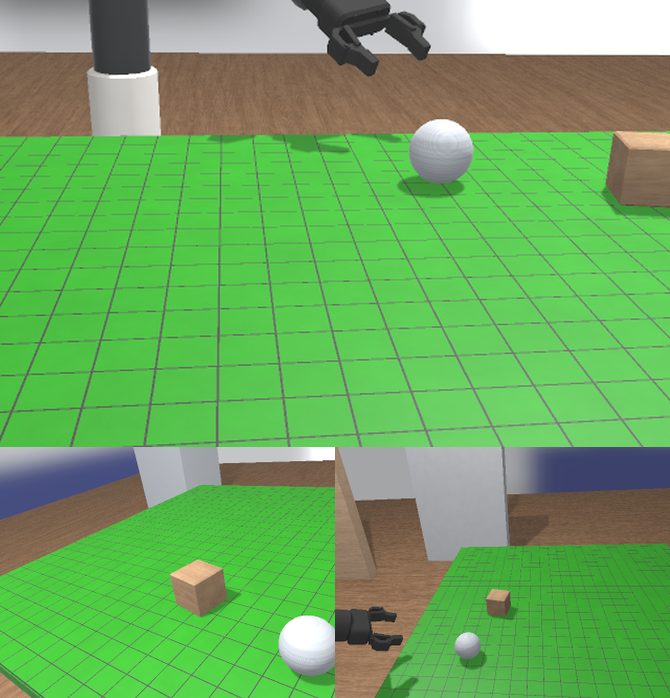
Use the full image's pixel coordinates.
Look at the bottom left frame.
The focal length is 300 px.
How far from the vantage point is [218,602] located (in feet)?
1.329

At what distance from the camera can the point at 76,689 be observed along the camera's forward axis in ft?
1.089

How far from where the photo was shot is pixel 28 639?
1.433 feet

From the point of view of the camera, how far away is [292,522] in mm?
613

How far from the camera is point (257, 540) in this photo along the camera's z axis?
0.569 meters

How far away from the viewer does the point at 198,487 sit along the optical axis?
103.8 centimetres

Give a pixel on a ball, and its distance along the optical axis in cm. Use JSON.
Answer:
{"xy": [309, 645], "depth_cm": 24.2}

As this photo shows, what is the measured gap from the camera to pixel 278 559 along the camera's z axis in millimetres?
485

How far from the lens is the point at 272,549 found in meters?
0.520

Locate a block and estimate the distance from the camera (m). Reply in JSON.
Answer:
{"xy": [199, 587], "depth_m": 0.374}
